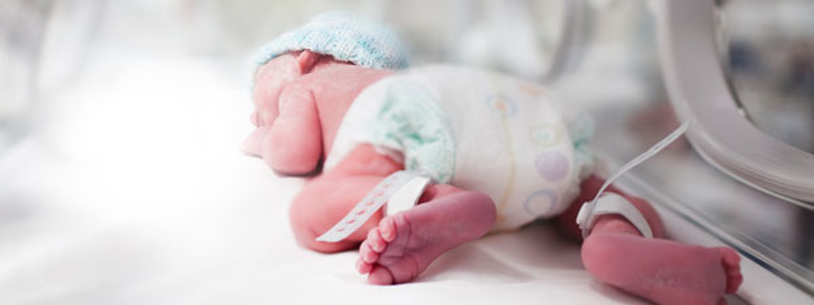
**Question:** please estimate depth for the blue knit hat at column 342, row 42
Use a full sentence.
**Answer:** The z-distance from the camera to the blue knit hat at column 342, row 42 is 579 mm.

